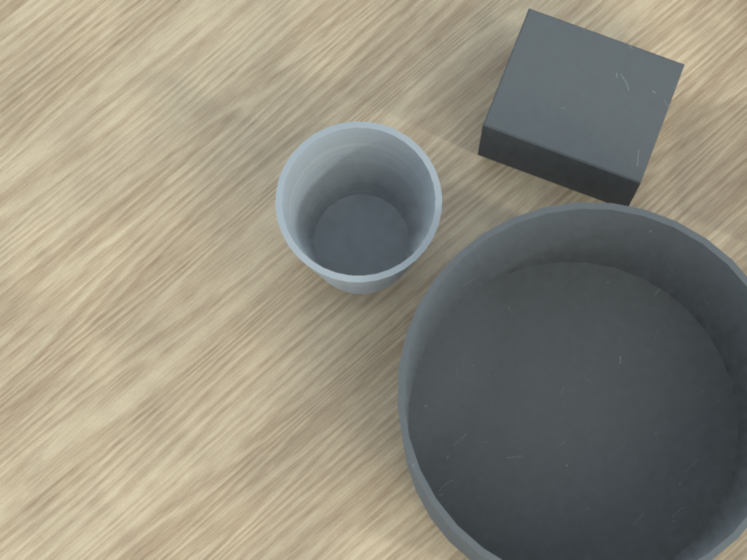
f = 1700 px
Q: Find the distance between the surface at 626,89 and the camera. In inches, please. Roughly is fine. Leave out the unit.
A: 32
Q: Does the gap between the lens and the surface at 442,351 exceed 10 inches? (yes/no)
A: Yes.
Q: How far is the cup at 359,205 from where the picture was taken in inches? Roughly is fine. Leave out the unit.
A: 33
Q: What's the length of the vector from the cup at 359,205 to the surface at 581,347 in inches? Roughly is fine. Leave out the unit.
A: 5
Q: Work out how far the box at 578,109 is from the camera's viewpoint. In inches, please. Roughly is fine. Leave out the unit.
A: 32
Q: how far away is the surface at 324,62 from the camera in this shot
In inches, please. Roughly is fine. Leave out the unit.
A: 34
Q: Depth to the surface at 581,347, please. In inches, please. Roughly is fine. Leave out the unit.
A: 33
